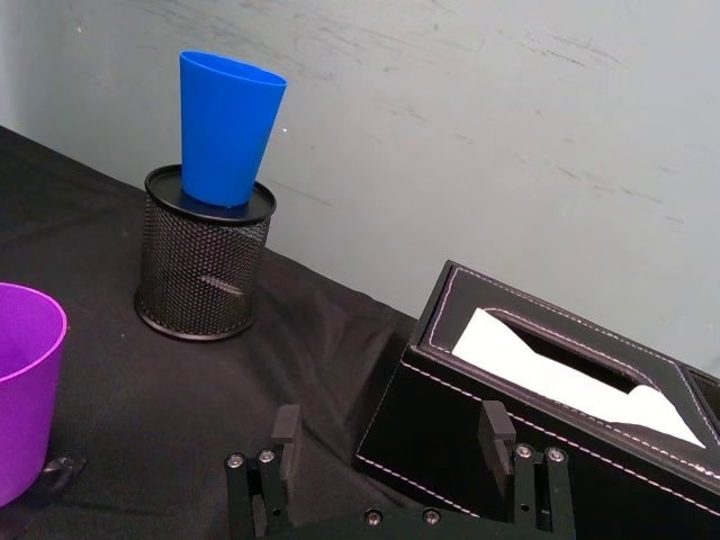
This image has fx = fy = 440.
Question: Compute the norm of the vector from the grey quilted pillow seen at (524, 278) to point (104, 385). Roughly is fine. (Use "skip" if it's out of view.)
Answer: skip

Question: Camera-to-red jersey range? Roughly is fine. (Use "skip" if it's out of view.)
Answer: skip

